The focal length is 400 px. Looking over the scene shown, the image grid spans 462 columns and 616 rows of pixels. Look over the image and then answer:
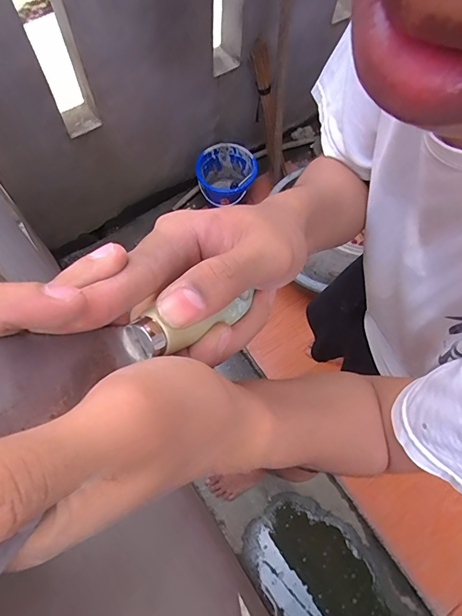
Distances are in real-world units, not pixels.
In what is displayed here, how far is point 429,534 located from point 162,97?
1682mm

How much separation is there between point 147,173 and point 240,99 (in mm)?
445

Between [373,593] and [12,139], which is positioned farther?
[373,593]

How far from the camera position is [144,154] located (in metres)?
1.401

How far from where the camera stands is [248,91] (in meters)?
1.490

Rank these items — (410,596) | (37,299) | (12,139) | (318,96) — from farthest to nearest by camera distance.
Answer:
(410,596) > (12,139) > (318,96) > (37,299)

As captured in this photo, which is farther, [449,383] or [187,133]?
[187,133]

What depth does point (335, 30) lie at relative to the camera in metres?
1.495

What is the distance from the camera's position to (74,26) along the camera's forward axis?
98.0 cm

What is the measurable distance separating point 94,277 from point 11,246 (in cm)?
106.8

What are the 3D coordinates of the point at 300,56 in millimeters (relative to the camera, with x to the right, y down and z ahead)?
(245, -888, 1414)

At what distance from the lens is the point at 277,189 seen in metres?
1.503

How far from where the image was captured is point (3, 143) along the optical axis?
109.5 centimetres

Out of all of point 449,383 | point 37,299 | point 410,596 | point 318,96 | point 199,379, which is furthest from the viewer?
point 410,596

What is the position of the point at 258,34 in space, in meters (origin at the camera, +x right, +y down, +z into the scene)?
(0.088, -0.873, 1.278)

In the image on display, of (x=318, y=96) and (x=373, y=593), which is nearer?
(x=318, y=96)

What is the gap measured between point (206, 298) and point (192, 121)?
4.713 ft

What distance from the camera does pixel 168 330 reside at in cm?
15.9

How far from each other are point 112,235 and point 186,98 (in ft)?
2.189

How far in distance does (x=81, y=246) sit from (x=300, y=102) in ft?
3.506

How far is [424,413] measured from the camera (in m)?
0.261

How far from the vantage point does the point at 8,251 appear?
3.428ft

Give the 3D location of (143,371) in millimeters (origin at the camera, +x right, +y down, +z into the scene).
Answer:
(-27, 19, 123)
